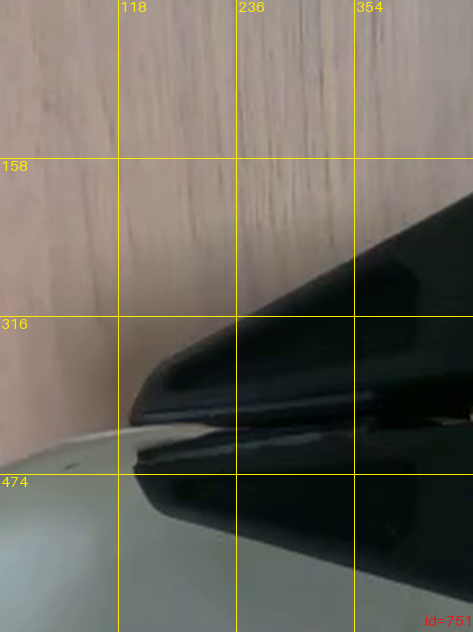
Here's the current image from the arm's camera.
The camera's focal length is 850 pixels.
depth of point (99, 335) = 171mm.
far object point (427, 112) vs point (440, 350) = Point (427, 112).
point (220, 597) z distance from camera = 151mm.
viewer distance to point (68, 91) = 178mm.
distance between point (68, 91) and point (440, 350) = 121mm.
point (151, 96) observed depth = 175mm.
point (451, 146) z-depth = 168mm.
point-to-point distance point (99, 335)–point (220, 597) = 57mm.
